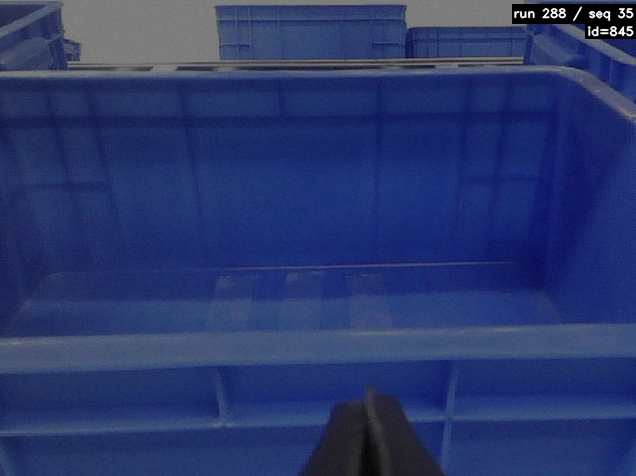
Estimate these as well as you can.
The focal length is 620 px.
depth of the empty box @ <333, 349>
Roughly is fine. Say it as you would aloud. one hundred sixty-nine millimetres
